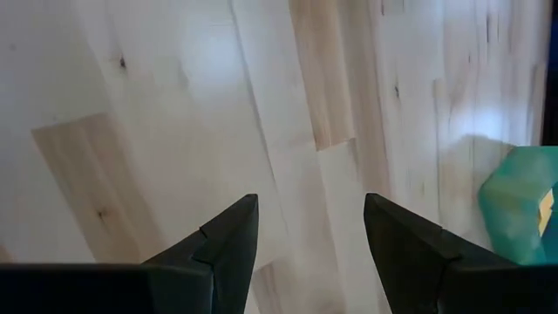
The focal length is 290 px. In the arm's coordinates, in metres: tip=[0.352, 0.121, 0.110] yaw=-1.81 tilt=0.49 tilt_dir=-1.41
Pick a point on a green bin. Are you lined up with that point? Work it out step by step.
Green bin: pixel (514, 205)
Spot straight below the gripper: (228, 159)
Offset right in the image ≈ 0.341 m
Offset up in the image ≈ -0.077 m
Image right, in the arm's axes = (cos(yaw), sin(yaw)) = (cos(-1.81), sin(-1.81)) = (-0.237, -0.972)
Image up, in the arm's axes = (-sin(yaw), cos(yaw)) = (0.972, -0.237)
Move = offset right × image right + offset up × image up = 0.341 × (-0.237, -0.972) + (-0.077) × (0.972, -0.237) = (-0.156, -0.313) m
Target = tip + move = (0.352, 0.121) + (-0.156, -0.313) = (0.196, -0.192) m
Length of the move = √((-0.156)² + (-0.313)²) = 0.350 m
Lined up (within 0.02 m)? 0.350 ≥ 0.02, so no
